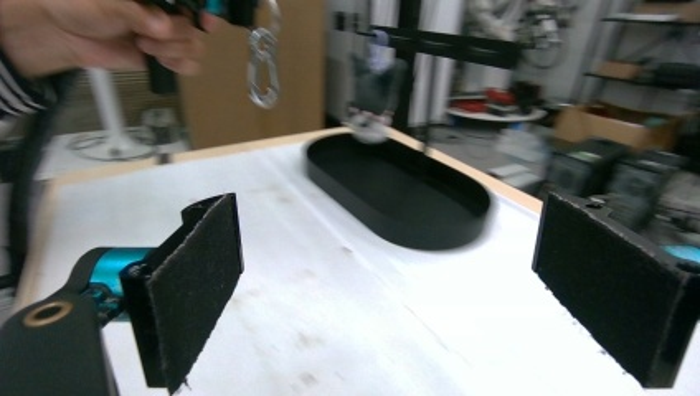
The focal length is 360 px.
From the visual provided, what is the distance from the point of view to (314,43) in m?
1.96

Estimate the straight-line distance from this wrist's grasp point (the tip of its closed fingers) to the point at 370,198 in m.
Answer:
0.35

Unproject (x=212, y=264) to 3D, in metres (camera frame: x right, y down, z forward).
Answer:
(-0.031, 0.015, 0.081)

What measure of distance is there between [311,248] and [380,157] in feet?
0.83

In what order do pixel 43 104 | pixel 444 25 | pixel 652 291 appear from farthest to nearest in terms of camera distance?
pixel 444 25, pixel 43 104, pixel 652 291

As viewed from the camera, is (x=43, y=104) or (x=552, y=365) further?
(x=43, y=104)

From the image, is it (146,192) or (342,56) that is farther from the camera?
(342,56)

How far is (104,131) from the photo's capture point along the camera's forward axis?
216.4cm

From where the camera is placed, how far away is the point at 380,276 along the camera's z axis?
0.33 m

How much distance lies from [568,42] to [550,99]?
1.541 feet

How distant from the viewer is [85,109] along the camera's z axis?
211.4 cm

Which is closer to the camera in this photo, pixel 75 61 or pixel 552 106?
pixel 75 61

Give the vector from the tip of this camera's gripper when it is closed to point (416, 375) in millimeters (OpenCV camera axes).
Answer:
(37, 116, 133)

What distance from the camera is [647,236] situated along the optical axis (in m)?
1.52

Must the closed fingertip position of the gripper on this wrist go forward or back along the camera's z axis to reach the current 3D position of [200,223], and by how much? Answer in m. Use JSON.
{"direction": "back", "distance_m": 0.036}

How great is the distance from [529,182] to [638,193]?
1.363 ft

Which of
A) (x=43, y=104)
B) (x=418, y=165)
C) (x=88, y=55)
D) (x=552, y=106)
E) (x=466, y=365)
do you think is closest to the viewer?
(x=466, y=365)

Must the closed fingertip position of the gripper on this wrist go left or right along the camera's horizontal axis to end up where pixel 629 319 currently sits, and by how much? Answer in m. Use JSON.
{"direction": "right", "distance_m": 0.046}

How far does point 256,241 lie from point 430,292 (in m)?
0.18

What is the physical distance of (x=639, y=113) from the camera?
2411 mm

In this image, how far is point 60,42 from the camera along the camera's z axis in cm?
27.4

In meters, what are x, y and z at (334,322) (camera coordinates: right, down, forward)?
(-0.012, 0.099, 0.284)

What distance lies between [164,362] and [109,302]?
0.048ft

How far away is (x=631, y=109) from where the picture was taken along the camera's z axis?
2524mm

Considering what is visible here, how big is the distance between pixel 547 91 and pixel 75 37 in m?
3.57

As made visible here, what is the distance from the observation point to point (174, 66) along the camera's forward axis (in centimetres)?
29.8

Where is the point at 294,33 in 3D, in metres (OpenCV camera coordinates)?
(-0.287, -0.855, 1.868)
